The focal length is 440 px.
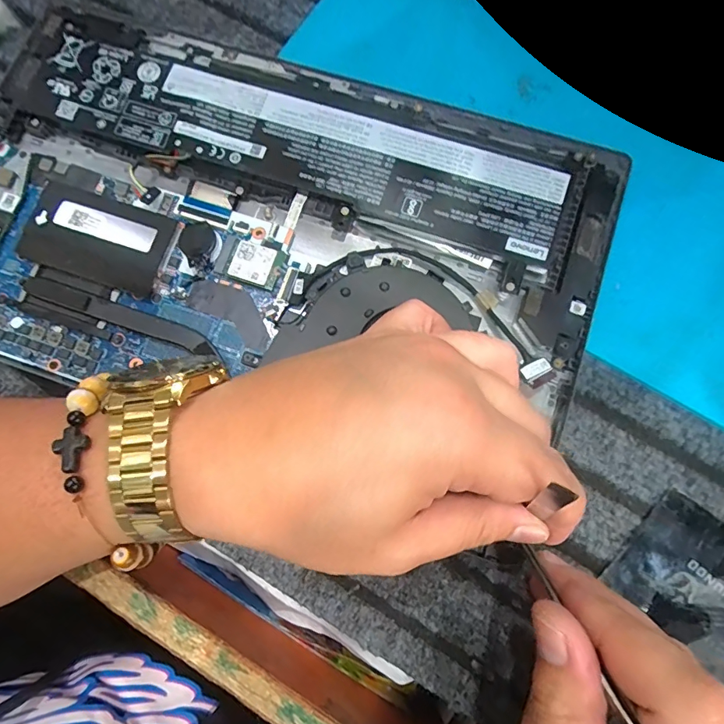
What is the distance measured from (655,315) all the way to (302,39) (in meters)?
0.258

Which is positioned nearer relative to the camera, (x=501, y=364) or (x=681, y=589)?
(x=501, y=364)

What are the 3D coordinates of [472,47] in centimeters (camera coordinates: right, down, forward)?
(6.4, -18.7, 29.6)

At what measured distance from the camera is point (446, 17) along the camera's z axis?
0.301 meters

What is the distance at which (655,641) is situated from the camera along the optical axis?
0.131m

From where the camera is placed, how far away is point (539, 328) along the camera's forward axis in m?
0.235

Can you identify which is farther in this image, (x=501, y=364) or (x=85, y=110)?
(x=85, y=110)

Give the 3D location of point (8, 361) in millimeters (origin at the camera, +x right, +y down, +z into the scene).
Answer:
(-187, 1, 221)

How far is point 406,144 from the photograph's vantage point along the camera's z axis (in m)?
0.259

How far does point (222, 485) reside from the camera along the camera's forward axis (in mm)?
133

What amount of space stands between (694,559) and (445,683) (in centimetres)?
13.4

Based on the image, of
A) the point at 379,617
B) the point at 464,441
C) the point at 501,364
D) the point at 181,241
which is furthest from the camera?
the point at 181,241

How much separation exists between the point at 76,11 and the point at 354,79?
17.5cm

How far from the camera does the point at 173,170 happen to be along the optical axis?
256mm

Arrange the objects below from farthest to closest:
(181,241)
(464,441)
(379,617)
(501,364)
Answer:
(181,241) > (379,617) > (501,364) > (464,441)

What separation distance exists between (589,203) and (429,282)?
9.7 centimetres

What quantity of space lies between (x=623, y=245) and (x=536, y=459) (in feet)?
0.558

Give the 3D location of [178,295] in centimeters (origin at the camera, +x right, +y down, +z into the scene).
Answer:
(-9.9, -3.4, 23.3)

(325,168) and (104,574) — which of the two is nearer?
(104,574)

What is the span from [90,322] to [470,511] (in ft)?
0.687

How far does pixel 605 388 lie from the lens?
0.240 m

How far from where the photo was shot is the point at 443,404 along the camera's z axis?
0.422 feet

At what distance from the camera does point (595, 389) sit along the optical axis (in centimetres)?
23.9
